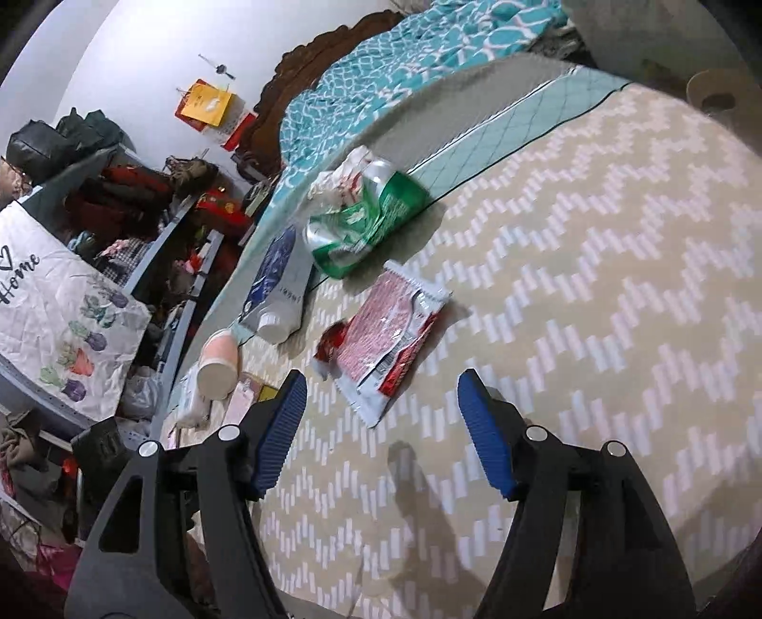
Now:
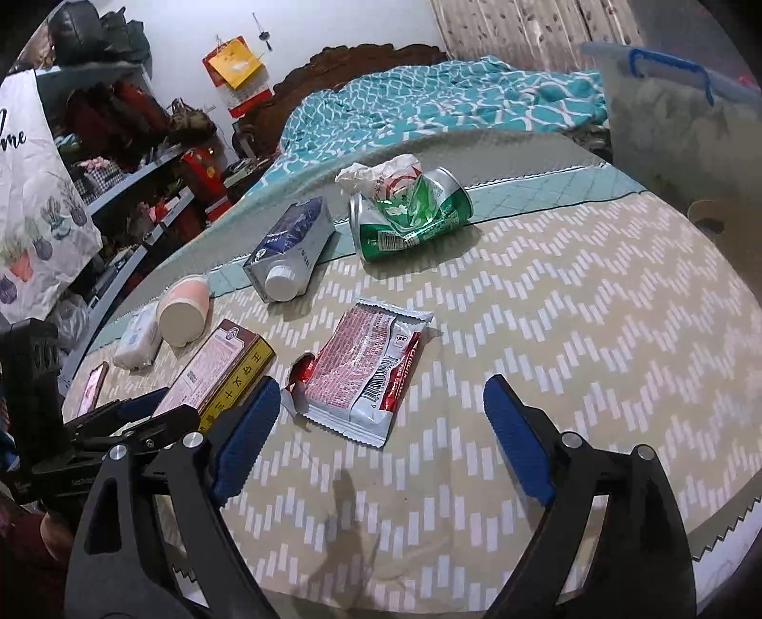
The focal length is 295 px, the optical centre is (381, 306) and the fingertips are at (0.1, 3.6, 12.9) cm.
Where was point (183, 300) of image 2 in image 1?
[211, 361]
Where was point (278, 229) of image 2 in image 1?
[260, 274]
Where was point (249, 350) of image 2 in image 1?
[258, 398]
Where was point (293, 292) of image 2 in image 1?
[284, 333]
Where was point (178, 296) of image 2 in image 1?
[208, 358]
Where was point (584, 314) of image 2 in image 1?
[566, 290]
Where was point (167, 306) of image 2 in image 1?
[200, 370]
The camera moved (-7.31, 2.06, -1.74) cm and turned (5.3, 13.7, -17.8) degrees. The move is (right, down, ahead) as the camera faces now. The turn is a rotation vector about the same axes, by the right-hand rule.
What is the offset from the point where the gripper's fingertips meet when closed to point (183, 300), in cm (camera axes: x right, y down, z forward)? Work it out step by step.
Match in image 1: (211, 361)
Lens distortion: significant, but it mostly cancels in the depth
With the camera's turn undone = (211, 361) rotated by (-5.3, -13.7, 17.8) degrees = (80, 324)
Parallax in x = 80 - 183 = -103 px
Pixels from centre = 80 - 381 = -301 px
Depth = (focal length * move right - pixels from centre * move ahead) / parallax = (295 * (-7.31) - (-301) * (-1.74)) / (-103) = (-2156.45 - 523.74) / (-103) = -2680.19 / (-103) = 26.0 cm
Right of the camera ≈ -20.9 cm
Down from the camera ≈ -0.6 cm
Offset = (right, down, depth) - fingertips = (-20.9, -0.6, 26.0) - (0.1, 3.6, 12.9) = (-21.0, -4.2, 13.1) cm
Between the fingers? no
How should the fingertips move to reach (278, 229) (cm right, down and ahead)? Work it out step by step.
Match in image 1: (260, 274)
Lens distortion: small
With the camera's turn undone = (260, 274) rotated by (-5.3, -13.7, 17.8) degrees = (184, 247)
Parallax in x = 184 - 278 = -94 px
Pixels from centre = 184 - 381 = -197 px
Depth = (focal length * move right - pixels from centre * move ahead) / parallax = (295 * (-7.31) - (-197) * (-1.74)) / (-94) = (-2156.45 - 342.78) / (-94) = -2499.23 / (-94) = 26.6 cm
Right of the camera ≈ -9.9 cm
Down from the camera ≈ -7.5 cm
Offset = (right, down, depth) - fingertips = (-9.9, -7.5, 26.6) - (0.1, 3.6, 12.9) = (-10.0, -11.1, 13.7) cm
Between the fingers? no
